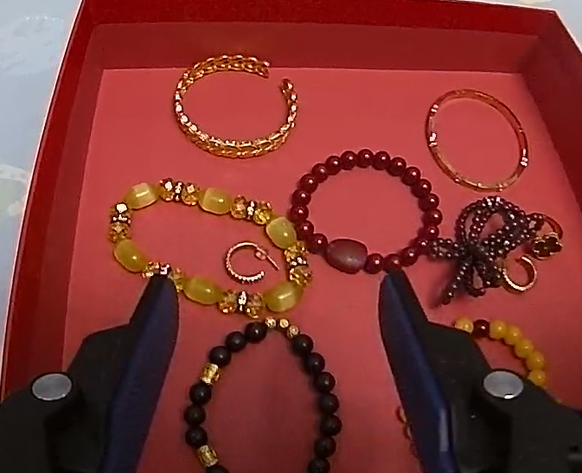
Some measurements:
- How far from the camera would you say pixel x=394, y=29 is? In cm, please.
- 24.3 centimeters
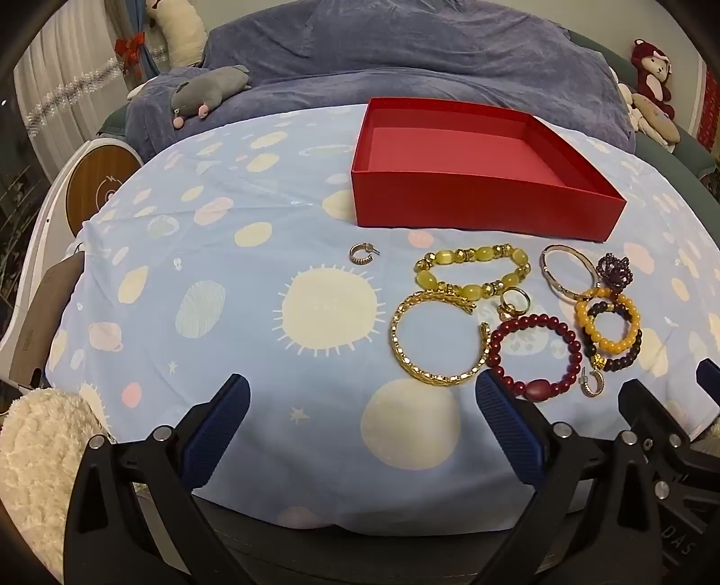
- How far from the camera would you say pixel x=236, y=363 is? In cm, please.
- 14.9 centimeters
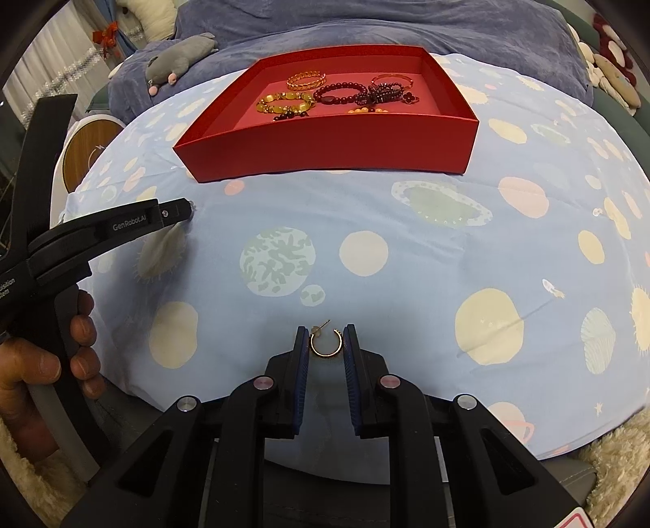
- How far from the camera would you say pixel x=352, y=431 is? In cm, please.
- 10.8 centimeters
